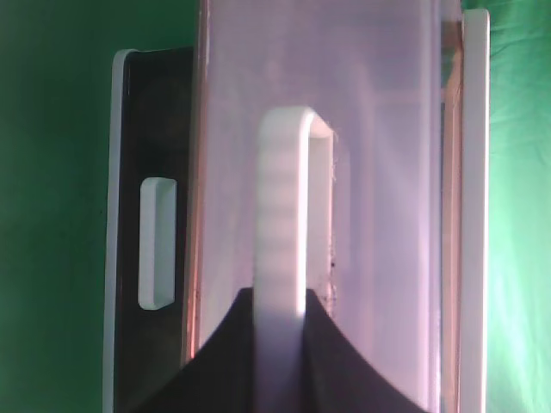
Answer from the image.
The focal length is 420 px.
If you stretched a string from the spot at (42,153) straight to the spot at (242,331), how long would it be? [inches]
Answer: I'd say 10.9 inches.
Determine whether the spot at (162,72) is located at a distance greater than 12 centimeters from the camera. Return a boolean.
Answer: True
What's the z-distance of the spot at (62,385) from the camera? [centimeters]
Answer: The camera is 31.5 centimeters from the spot at (62,385).
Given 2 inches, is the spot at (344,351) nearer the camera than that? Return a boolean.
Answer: False
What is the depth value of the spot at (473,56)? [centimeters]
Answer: About 26.1 centimeters from the camera.
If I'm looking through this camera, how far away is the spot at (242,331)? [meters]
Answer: 0.089 meters, roughly.
